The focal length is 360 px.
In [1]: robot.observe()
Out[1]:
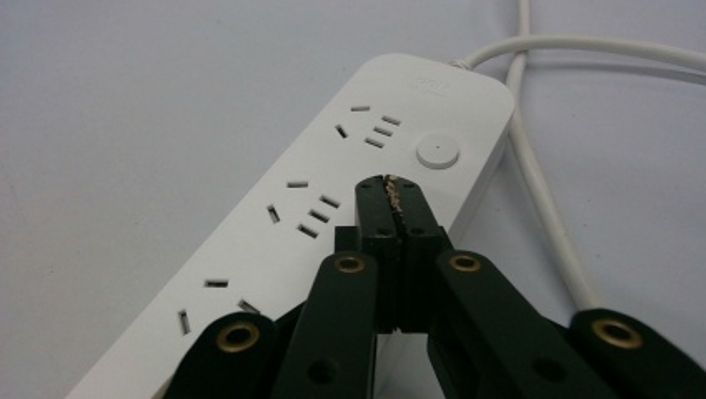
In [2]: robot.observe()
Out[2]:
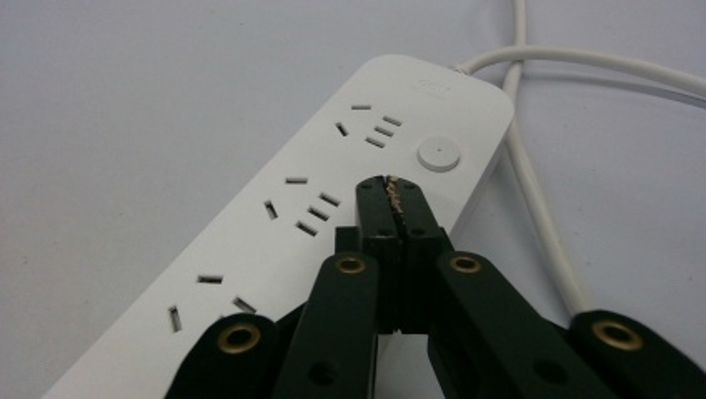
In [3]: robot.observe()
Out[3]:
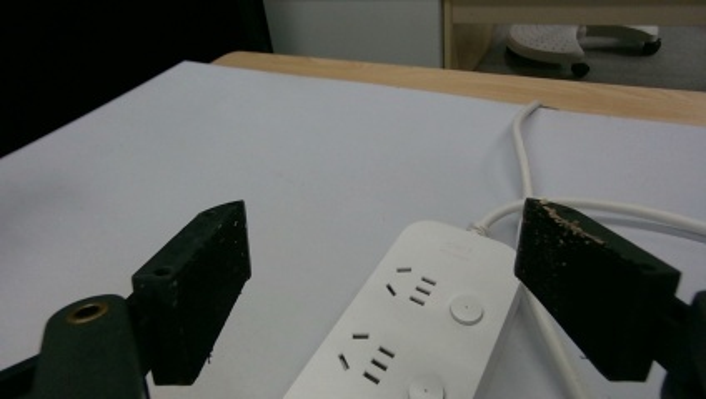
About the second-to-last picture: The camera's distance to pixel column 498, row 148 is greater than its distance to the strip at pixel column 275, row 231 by 2.1 cm.
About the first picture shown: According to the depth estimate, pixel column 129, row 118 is 21.0 cm from the camera.
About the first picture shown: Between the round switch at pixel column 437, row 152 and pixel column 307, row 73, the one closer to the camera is the round switch at pixel column 437, row 152.
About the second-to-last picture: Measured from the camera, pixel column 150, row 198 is 16.2 cm away.
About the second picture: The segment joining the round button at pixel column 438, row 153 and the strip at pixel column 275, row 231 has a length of 6.1 cm.
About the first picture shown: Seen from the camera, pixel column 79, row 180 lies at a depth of 18.5 cm.
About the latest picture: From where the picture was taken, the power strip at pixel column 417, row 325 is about 16.6 cm away.
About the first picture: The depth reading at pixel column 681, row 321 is 11.6 cm.
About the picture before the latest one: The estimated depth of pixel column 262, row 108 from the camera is 19.2 cm.
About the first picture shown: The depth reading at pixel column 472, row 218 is 14.4 cm.
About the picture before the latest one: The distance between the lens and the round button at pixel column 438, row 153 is 12.6 cm.
